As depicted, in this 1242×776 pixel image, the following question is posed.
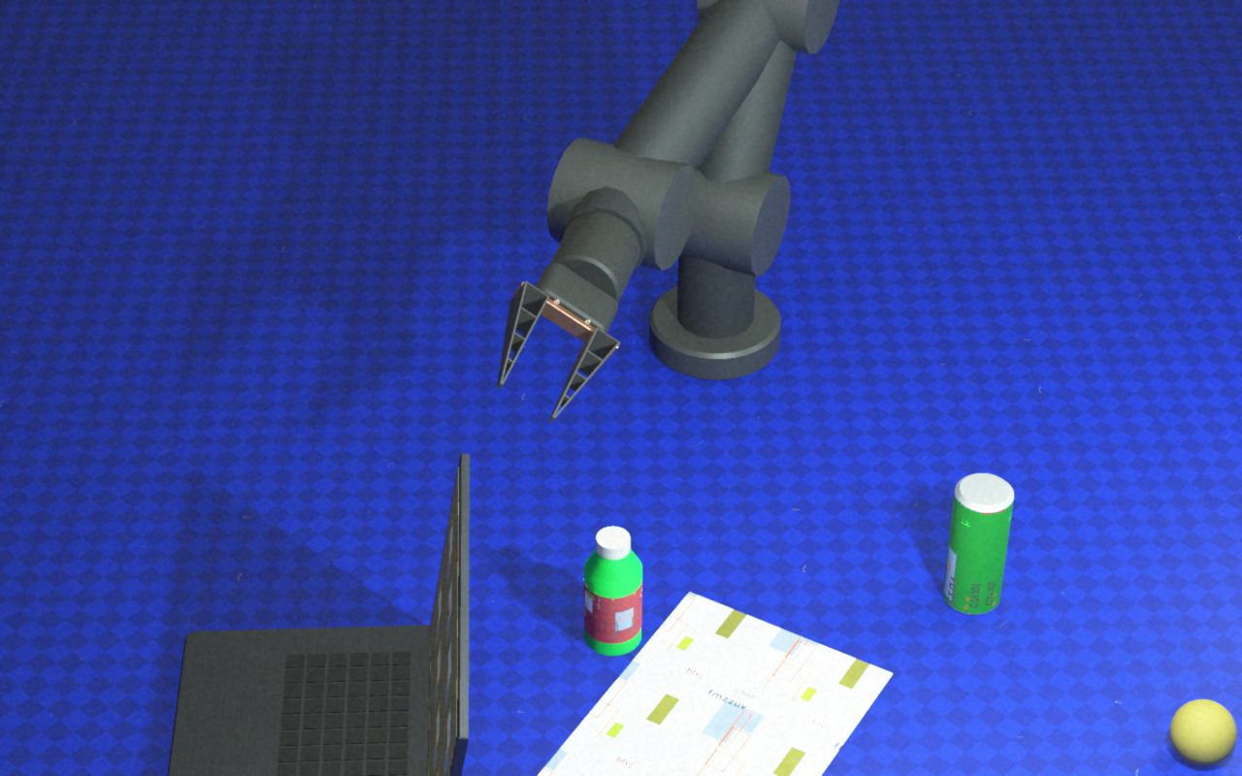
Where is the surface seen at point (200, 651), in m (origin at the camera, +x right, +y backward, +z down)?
(-0.379, -2.266, 0.238)

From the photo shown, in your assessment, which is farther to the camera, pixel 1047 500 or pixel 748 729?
pixel 1047 500

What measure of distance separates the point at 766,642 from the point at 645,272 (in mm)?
586

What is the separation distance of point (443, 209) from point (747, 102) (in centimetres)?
48.7

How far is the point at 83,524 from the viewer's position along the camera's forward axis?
95.19 inches

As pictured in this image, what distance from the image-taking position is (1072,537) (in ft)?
7.908

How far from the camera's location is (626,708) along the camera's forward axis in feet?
7.314

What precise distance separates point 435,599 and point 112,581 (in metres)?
0.323

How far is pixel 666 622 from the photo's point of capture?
2316 millimetres

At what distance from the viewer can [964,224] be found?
9.255ft

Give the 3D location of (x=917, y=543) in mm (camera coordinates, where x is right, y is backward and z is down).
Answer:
(283, -2403, 149)

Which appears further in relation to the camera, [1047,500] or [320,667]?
[1047,500]

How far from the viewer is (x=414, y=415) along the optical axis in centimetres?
255.0

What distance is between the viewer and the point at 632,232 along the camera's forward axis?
2.365 m

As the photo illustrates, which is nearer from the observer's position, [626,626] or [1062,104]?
[626,626]

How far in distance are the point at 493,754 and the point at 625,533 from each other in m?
0.226

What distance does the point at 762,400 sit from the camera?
8.441ft
